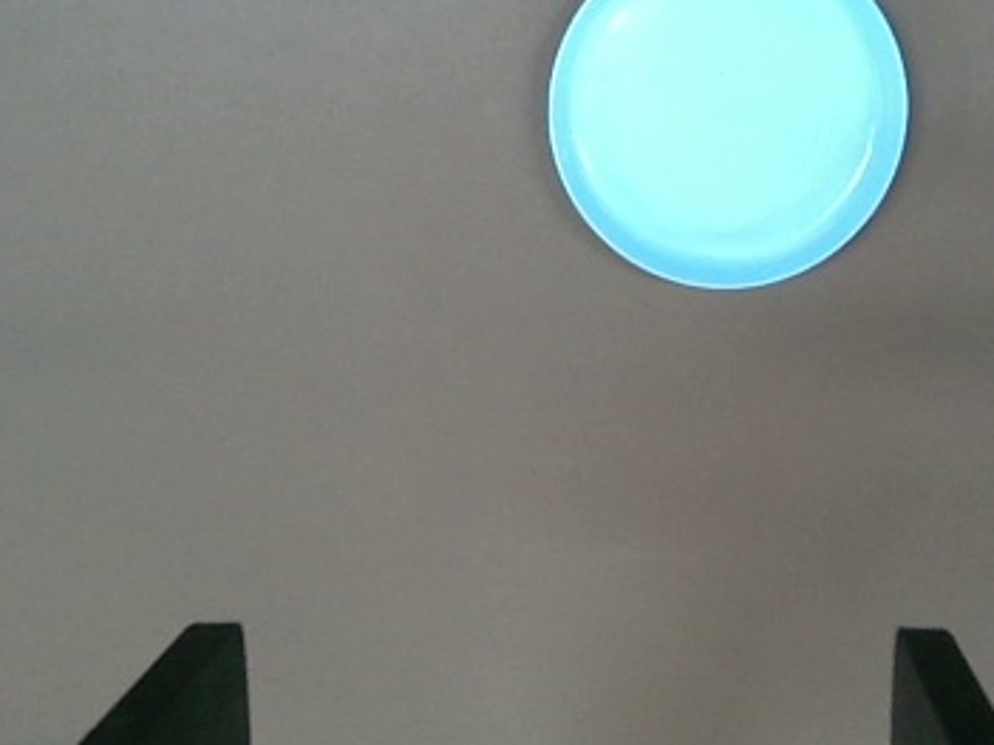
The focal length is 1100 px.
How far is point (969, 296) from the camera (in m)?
0.60
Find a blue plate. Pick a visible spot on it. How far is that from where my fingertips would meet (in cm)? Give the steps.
Where the fingertips would meet: pixel (568, 690), depth ≈ 16.4 cm
Blue plate: pixel (726, 100), depth ≈ 58.1 cm
Forward = object depth − fingertip depth = 58.1 − 16.4 = 41.7 cm
Right of the fingertips ≈ 5.7 cm
Down from the fingertips ≈ -15.5 cm
Distance = √(forward² + right² + down²) = √(41.7² + 5.7² + (-15.5)²) = 44.9 cm
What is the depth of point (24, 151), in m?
0.61
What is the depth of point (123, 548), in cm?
65.9
